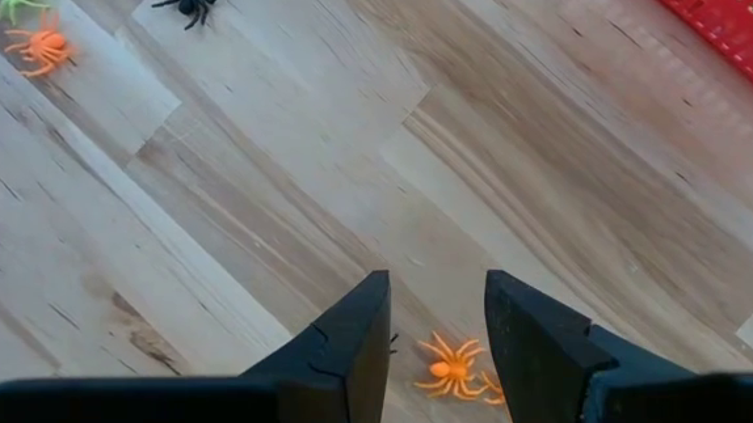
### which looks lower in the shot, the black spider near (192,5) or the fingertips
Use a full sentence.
The fingertips are lower in the shot.

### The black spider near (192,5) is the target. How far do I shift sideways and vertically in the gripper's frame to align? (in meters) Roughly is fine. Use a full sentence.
The in-plane displacement from the gripper axis to the black spider near (192,5) amounts to 0.11m left and 0.08m up.

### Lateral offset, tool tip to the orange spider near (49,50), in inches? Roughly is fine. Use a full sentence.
The TCP must translate sideways to align with the orange spider near (49,50), by 7in left.

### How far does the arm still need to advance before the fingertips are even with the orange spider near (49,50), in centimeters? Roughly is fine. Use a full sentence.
Counting only the direction the gripper points, the orange spider near (49,50) is ahead of the jaw tips by 13cm.

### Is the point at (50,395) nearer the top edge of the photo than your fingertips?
No.

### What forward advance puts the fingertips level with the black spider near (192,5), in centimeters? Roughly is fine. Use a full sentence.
Along the gripper's pointing direction, the black spider near (192,5) lies ahead of the fingertips by 13cm.

